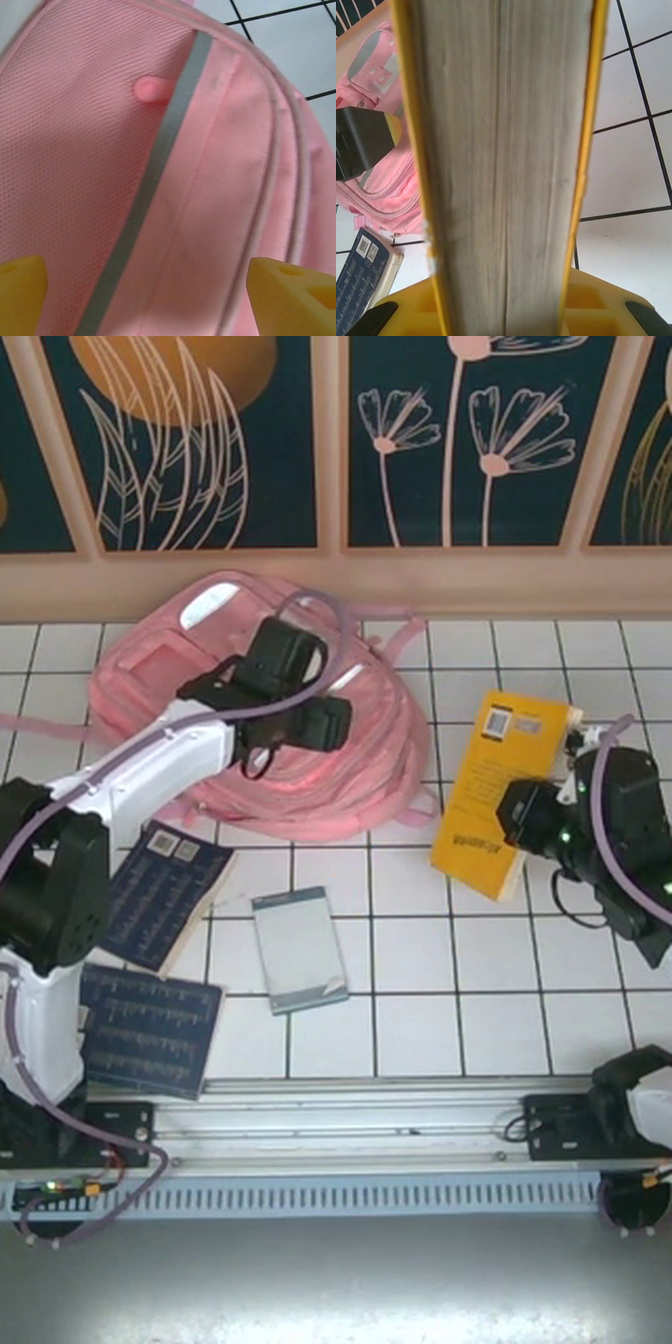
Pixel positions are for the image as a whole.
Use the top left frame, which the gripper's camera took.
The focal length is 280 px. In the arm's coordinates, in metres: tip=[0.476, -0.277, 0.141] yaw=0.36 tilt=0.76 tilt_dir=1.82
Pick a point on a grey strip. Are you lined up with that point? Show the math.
Grey strip: pixel (151, 189)
Where the gripper would land if lowered vertically: (142, 268)
Gap right in the picture ≈ 0.003 m
Gap up in the picture ≈ 0.031 m
Picture right, in the arm's axes = (cos(yaw), sin(yaw)) = (cos(0.36), sin(0.36)) = (0.936, 0.352)
Picture up, in the arm's axes = (-sin(yaw), cos(yaw)) = (-0.352, 0.936)
Move = gap right * picture right + gap up * picture up = 0.003 * (0.936, 0.352) + 0.031 * (-0.352, 0.936) = (-0.008, 0.030) m
Target = tip + move = (0.476, -0.277) + (-0.008, 0.030) = (0.468, -0.247) m
Length of the move = sqrt((-0.008)^2 + 0.030^2) = 0.031 m
Lined up (within 0.02 m)? 0.031 >= 0.02, so no
